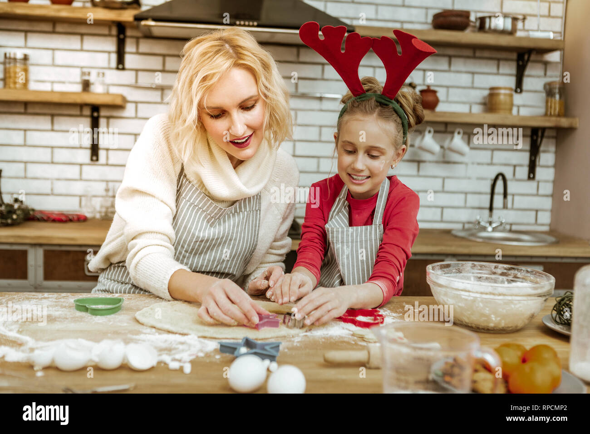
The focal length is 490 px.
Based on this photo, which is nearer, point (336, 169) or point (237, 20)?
point (237, 20)

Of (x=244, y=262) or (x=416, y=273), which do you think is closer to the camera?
(x=244, y=262)

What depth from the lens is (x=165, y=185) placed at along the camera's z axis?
1.59 metres

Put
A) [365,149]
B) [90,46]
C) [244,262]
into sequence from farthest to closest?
[90,46] → [244,262] → [365,149]

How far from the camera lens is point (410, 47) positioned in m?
1.37

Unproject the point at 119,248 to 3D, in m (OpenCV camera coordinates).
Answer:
(-0.59, 0.11, 1.66)

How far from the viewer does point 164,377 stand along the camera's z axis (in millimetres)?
868

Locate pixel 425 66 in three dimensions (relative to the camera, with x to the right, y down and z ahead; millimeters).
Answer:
(861, -992, 3232)

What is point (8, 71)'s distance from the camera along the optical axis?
113 inches

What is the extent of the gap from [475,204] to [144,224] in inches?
99.9

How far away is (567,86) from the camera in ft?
10.7

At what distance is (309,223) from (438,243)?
1218mm

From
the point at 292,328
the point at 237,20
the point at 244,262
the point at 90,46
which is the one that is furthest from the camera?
the point at 90,46

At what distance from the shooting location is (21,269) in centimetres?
251

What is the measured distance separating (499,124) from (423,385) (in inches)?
111

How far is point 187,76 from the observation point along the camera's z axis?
5.01ft

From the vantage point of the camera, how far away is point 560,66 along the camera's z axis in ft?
10.9

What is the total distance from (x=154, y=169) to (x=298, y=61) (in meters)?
1.83

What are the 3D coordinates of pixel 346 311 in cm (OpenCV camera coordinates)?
(14, 25, 131)

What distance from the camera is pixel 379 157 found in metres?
1.56

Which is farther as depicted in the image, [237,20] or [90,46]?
[90,46]

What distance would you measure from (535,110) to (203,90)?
272 centimetres
